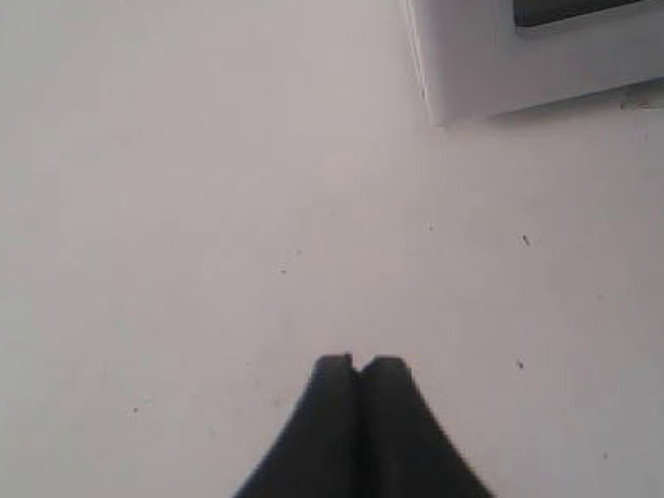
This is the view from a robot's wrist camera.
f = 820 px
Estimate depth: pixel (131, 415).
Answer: 18 inches
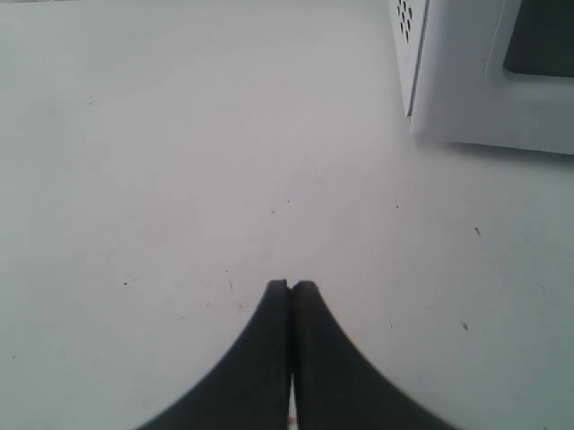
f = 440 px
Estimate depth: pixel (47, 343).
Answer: 10 inches
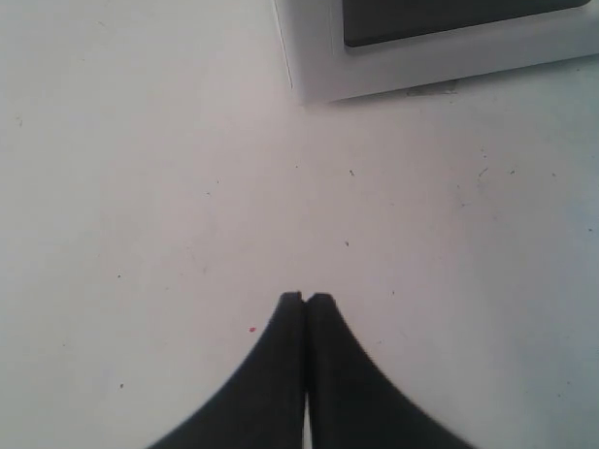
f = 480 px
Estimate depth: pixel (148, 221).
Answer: 19 inches
